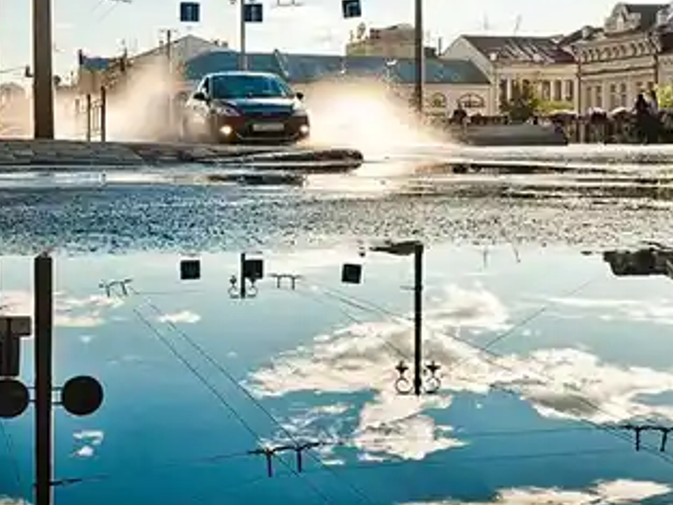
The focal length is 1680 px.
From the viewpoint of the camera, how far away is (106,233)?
6.97m

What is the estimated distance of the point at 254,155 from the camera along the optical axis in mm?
14330

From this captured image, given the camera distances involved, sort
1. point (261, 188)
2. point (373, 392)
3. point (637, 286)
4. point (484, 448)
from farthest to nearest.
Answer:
point (261, 188) → point (637, 286) → point (373, 392) → point (484, 448)

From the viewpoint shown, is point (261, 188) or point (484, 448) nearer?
point (484, 448)

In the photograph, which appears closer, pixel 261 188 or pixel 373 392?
pixel 373 392

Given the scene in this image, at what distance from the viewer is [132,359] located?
138 inches

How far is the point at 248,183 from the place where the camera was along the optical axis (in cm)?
1155

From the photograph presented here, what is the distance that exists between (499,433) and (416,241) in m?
4.05

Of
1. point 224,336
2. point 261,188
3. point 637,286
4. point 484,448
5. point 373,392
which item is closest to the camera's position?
point 484,448

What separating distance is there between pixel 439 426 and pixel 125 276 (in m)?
2.71

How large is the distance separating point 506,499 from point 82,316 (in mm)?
2226

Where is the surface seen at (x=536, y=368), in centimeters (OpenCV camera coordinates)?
(42, 24, 348)

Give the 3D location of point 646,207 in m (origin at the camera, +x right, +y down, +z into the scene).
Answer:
(1.69, -0.24, 9.15)

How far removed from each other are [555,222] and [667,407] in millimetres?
4888

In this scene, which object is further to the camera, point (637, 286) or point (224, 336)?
point (637, 286)

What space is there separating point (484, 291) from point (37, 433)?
250 centimetres

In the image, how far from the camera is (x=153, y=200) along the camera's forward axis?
30.1 ft

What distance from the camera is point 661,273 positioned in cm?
553

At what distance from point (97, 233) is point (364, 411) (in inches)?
165

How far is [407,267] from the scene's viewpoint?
5792 mm

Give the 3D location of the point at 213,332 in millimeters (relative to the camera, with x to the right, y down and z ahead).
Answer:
(-294, 192, 4023)

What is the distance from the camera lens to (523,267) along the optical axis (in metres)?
5.85

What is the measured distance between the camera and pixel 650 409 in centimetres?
299
